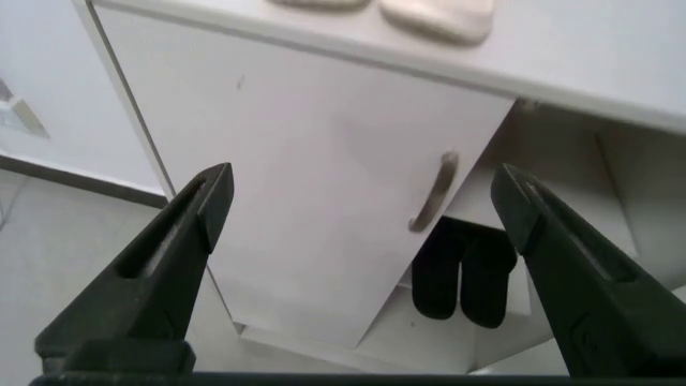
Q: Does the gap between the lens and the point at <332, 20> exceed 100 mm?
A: yep
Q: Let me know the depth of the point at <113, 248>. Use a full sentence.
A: The camera's distance to the point at <113, 248> comes out to 770 mm.
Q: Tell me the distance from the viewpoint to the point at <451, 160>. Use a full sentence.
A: Relative to the camera, the point at <451, 160> sits at a depth of 231 mm.
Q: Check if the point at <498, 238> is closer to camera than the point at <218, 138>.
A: nope
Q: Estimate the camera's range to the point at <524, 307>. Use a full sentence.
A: The range from the camera to the point at <524, 307> is 468 mm.
